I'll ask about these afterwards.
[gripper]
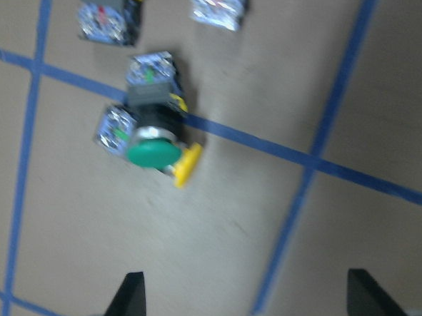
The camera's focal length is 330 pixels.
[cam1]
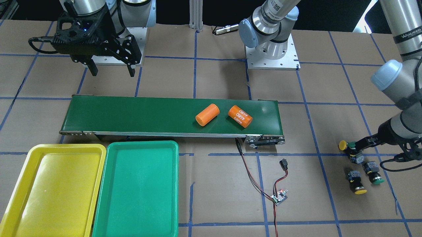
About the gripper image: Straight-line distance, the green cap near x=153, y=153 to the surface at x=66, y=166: 9.8 cm.
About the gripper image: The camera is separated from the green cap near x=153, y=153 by 25.5 cm.
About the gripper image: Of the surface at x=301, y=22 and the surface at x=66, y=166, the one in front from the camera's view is the surface at x=301, y=22.
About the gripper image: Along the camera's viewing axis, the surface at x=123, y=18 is 25.3 cm out.
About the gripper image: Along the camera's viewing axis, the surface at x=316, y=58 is 24.9 cm out.
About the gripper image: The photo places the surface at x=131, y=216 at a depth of 30.2 cm.
